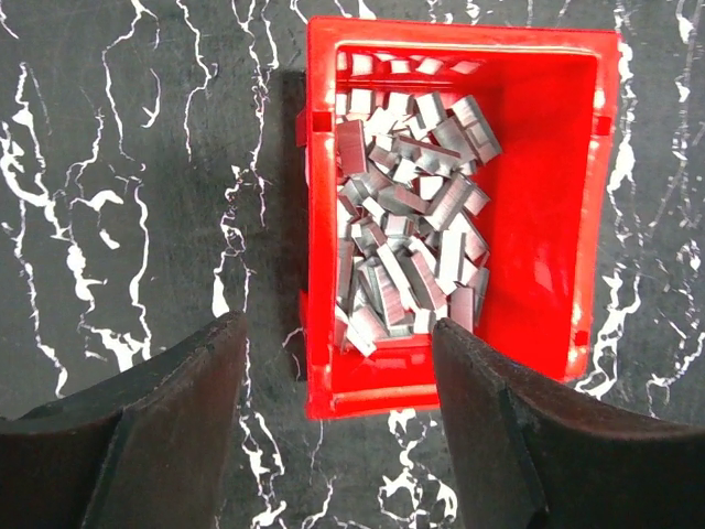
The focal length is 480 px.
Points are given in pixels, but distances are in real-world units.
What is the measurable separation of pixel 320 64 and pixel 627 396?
0.290m

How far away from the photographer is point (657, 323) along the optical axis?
30.6 cm

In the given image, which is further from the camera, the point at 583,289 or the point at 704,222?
the point at 704,222

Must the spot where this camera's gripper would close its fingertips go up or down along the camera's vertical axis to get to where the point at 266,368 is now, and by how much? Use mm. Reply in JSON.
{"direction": "down", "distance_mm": 40}

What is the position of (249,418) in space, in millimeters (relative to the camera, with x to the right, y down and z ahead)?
(-59, 89, 272)

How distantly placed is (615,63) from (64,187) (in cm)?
25.0

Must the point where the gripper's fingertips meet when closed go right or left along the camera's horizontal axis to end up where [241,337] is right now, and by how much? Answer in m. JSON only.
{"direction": "left", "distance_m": 0.029}

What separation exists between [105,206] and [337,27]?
0.488ft

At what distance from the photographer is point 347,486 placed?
293mm

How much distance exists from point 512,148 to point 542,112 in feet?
0.100

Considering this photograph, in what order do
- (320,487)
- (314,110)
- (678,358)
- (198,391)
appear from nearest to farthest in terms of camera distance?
(198,391) → (314,110) → (320,487) → (678,358)

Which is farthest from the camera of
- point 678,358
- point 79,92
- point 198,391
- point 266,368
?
point 678,358

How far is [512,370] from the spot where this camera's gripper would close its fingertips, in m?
0.064

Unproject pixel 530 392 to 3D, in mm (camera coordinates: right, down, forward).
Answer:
(32, 23, 86)

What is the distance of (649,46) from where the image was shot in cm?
26.6

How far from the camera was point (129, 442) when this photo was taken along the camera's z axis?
70 millimetres

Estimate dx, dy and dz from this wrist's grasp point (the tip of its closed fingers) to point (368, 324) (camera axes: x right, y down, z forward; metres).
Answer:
(0.014, 0.013, 0.105)

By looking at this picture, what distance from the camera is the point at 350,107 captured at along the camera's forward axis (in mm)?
239

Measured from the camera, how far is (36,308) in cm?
23.9

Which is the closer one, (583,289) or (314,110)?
(314,110)

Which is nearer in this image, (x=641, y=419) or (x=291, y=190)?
(x=641, y=419)

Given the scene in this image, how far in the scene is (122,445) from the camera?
0.068 metres

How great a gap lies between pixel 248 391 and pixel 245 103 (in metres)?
0.156

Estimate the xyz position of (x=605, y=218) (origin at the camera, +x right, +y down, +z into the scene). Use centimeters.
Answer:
(15.0, -2.7, 28.4)

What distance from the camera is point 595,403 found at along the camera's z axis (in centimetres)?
8.2

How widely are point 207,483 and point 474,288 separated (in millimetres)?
190

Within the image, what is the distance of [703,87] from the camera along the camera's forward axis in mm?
277
